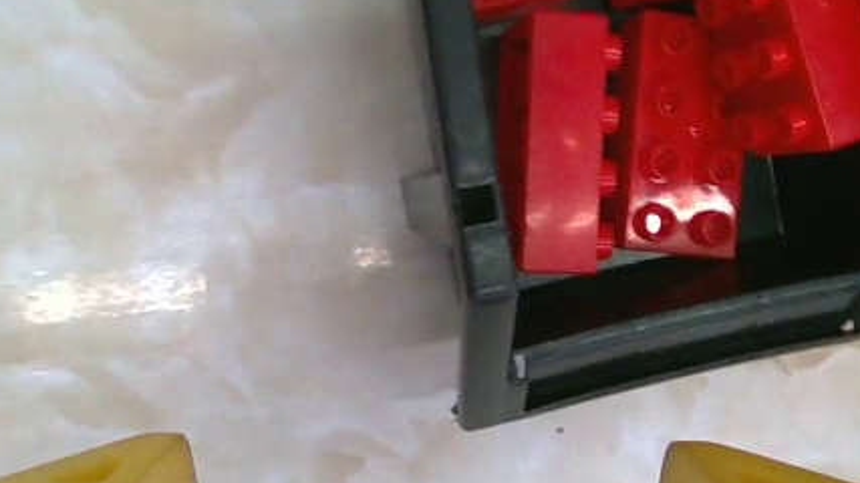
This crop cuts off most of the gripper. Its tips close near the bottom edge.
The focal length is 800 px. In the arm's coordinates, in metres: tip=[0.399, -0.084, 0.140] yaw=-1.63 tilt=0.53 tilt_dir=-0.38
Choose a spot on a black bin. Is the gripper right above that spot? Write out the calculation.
Black bin: pixel (434, 41)
Going straight down, the gripper lands at: (345, 336)
Offset right in the image ≈ 0.008 m
Offset up in the image ≈ 0.063 m
Image right, in the arm's axes = (cos(yaw), sin(yaw)) = (cos(-1.63), sin(-1.63)) = (-0.059, -0.998)
Image up, in the arm's axes = (-sin(yaw), cos(yaw)) = (0.998, -0.059)
Move = offset right × image right + offset up × image up = 0.008 × (-0.059, -0.998) + 0.063 × (0.998, -0.059) = (0.062, -0.012) m
Target = tip + move = (0.399, -0.084) + (0.062, -0.012) = (0.461, -0.096) m
Distance to move = √(0.062² + (-0.012)²) = 0.063 m
Lined up (within 0.02 m)? 0.063 ≥ 0.02, so no
